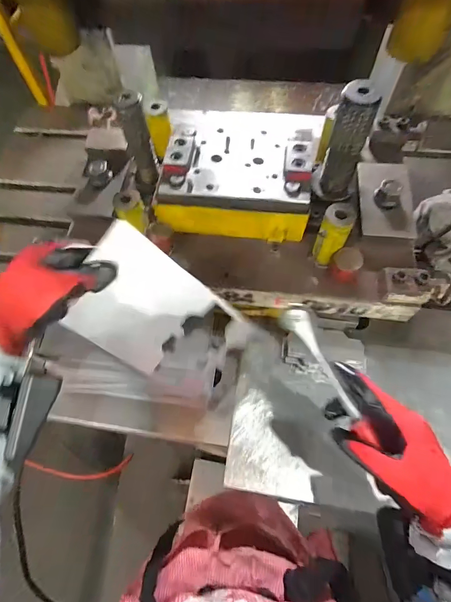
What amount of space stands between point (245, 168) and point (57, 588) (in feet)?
5.449

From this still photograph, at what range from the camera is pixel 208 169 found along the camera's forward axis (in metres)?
0.522

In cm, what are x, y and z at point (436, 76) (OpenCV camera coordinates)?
(46.6, -49.7, 77.7)

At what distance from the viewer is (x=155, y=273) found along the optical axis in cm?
35.5

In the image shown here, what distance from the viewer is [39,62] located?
1046mm

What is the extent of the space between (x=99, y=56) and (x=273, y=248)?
0.698 meters

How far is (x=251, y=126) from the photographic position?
0.577m

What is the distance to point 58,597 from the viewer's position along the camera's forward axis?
126.9 centimetres

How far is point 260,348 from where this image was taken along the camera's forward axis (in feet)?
1.968

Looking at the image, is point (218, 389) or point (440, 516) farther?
point (218, 389)

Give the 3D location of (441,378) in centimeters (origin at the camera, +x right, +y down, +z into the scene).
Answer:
(36.2, 13.0, 59.4)

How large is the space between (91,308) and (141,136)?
28.6cm

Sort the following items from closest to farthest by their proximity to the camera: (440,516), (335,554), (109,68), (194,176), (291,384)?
1. (440,516)
2. (194,176)
3. (291,384)
4. (335,554)
5. (109,68)

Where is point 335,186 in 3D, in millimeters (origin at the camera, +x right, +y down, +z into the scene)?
(169, -175, 534)

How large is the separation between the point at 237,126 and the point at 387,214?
28.2cm

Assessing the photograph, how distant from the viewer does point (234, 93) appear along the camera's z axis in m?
1.258

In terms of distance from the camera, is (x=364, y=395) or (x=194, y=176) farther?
(x=194, y=176)

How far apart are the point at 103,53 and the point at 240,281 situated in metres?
0.706

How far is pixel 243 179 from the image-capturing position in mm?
511

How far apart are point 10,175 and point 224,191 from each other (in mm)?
690

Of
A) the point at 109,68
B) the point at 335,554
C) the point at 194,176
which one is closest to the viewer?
the point at 194,176

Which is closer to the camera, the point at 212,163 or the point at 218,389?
the point at 212,163

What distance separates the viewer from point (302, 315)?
33.8 cm
